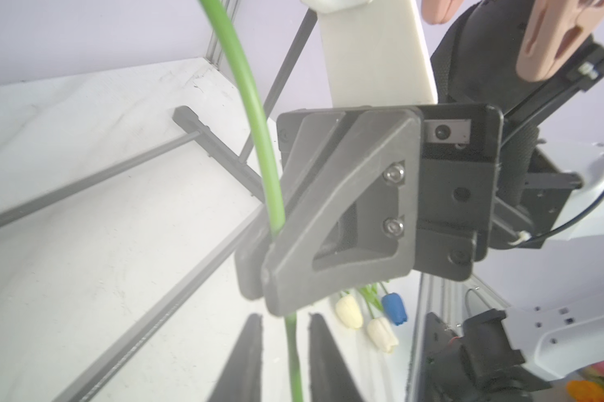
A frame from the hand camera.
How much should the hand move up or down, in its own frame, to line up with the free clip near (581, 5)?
Around 9.5 cm up, I think.
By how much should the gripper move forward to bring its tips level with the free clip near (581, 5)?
Around 7.0 cm forward.
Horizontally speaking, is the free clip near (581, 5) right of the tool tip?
yes
